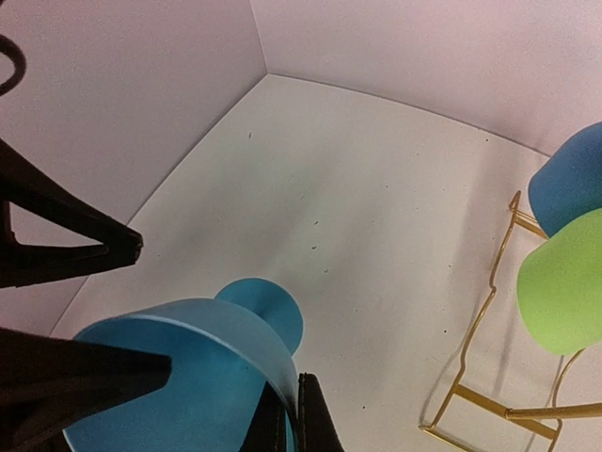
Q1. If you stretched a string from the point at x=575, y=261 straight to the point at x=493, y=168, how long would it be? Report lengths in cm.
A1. Around 38.6 cm.

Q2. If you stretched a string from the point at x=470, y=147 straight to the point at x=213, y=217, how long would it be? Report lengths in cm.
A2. Around 44.6 cm.

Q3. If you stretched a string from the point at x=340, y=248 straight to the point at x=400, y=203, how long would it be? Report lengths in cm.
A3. Around 11.2 cm.

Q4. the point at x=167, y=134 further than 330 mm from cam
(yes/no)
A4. Yes.

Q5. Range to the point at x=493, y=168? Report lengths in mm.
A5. Around 462 mm.

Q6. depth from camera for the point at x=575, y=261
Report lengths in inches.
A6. Around 5.3 in.

